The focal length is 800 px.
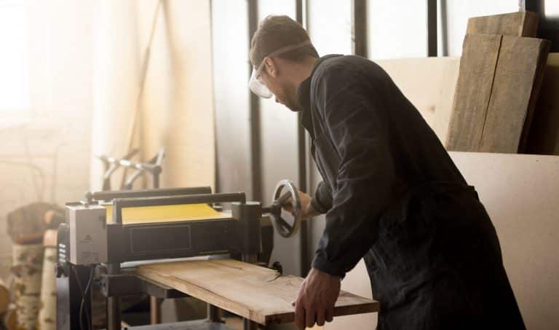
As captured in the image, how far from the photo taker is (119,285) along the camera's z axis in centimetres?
250

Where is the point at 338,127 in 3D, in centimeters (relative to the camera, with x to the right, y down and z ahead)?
(13, -9, 182)

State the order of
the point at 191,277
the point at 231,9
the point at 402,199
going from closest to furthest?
1. the point at 402,199
2. the point at 191,277
3. the point at 231,9

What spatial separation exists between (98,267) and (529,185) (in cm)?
140

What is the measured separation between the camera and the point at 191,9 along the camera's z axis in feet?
17.4

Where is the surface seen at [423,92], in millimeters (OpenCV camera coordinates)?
(542, -274, 3014)

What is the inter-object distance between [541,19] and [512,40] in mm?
172

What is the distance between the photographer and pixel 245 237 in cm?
268

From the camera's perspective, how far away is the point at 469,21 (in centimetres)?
278

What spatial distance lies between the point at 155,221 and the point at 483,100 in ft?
3.80

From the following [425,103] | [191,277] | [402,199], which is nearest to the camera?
[402,199]

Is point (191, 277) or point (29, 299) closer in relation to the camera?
point (191, 277)

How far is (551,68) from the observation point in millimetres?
2568

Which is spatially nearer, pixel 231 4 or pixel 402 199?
pixel 402 199

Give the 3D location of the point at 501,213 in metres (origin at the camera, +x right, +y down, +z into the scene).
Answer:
(0.71, 0.16, 2.55)

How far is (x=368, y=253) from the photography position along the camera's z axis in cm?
206

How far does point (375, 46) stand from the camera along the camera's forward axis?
3600 millimetres

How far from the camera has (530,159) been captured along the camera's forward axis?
7.98ft

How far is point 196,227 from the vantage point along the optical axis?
264cm

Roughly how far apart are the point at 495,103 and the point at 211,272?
1.07 metres

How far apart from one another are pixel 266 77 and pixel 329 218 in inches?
22.2

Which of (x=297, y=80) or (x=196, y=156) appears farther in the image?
(x=196, y=156)

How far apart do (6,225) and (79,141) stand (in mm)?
766
